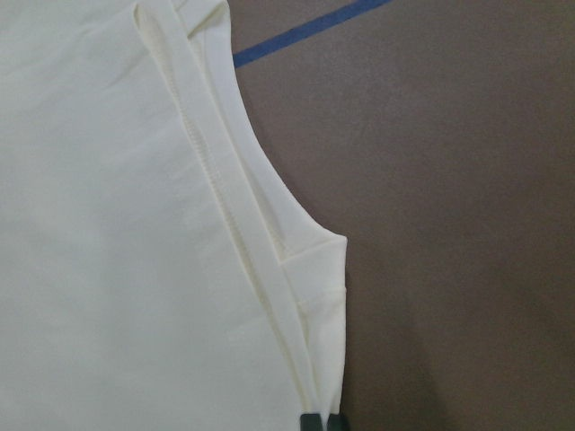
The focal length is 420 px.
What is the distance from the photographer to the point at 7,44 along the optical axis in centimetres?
28.4

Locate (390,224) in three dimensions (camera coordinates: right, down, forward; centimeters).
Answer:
(4.8, 0.5, 19.6)

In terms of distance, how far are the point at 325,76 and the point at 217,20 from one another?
0.270 ft

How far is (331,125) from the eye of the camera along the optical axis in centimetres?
21.9

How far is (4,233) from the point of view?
228 millimetres

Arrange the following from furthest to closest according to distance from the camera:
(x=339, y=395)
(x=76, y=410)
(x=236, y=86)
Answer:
(x=236, y=86) → (x=76, y=410) → (x=339, y=395)

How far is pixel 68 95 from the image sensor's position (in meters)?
0.256

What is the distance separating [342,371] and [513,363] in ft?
0.227

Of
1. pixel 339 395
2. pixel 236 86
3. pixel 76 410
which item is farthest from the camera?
pixel 236 86

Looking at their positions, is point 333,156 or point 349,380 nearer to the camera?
point 349,380

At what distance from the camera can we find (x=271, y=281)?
19.0 cm

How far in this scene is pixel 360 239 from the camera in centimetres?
19.6

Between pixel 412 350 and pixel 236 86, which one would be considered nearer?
pixel 412 350

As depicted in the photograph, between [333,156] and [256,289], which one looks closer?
[256,289]

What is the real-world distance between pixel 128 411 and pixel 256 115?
15.8 cm

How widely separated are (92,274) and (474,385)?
0.605 feet

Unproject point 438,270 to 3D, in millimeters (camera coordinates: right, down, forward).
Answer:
(67, 25, 185)

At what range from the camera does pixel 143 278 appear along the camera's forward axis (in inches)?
8.06

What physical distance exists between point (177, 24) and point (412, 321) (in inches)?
8.73

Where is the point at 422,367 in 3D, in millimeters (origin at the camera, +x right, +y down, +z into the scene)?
(56, 64, 173)

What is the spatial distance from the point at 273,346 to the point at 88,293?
0.327 ft

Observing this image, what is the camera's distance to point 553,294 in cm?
17.4

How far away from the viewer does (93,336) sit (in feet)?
0.655
